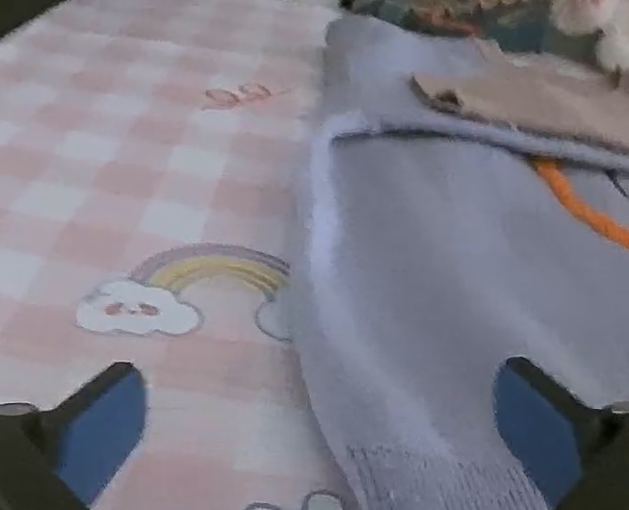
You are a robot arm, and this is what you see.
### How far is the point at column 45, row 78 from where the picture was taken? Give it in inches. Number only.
15.0

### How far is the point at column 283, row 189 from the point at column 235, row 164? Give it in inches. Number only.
1.1

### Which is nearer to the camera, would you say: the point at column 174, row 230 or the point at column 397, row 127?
point at column 174, row 230

